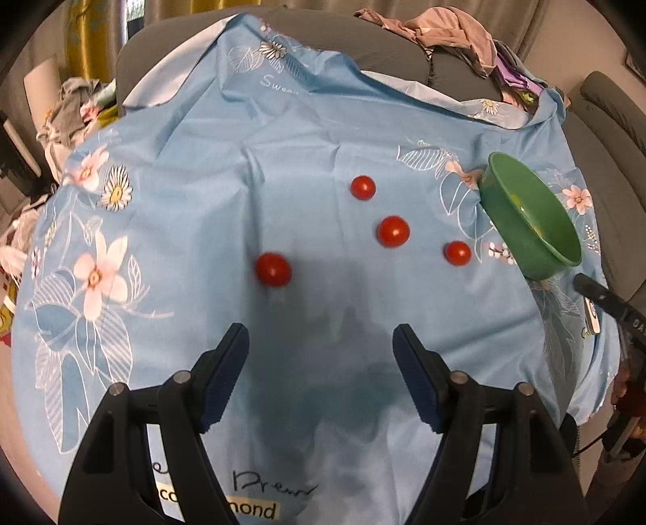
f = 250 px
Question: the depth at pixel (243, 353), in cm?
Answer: 10.1

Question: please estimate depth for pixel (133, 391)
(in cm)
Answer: 6.2

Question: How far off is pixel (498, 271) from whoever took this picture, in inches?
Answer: 8.8

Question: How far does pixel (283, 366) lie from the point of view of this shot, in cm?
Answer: 16.5

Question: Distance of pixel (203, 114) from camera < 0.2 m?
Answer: no

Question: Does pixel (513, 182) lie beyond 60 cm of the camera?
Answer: no

